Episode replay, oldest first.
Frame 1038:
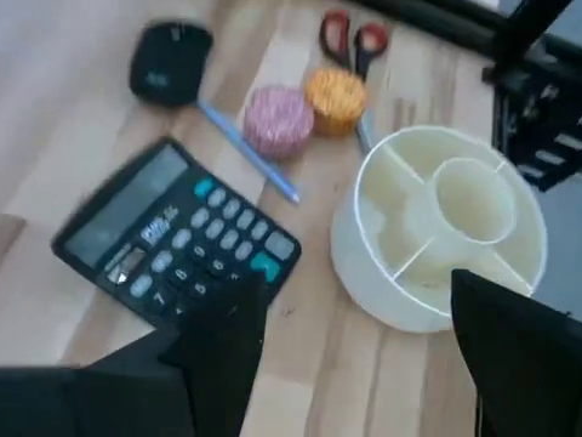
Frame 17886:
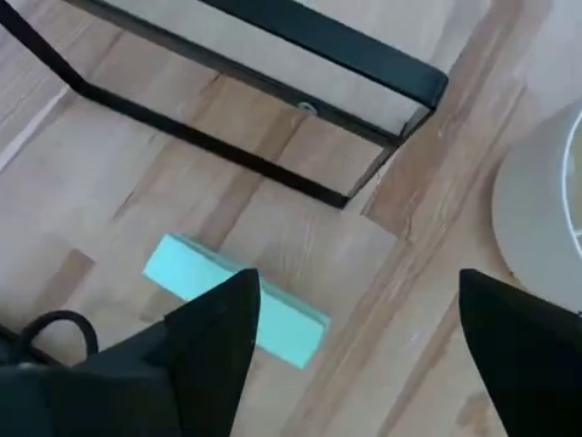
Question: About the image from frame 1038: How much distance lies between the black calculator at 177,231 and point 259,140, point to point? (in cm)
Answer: 11.3 centimeters

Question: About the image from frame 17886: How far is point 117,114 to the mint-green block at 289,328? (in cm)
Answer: 19.0 centimeters

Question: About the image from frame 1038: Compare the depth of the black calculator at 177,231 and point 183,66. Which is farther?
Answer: Point 183,66

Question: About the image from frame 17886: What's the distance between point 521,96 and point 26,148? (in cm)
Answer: 36.3 centimeters

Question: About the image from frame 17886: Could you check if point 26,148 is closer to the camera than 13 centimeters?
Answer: No

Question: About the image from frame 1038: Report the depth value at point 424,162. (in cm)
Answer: 32.8 centimeters

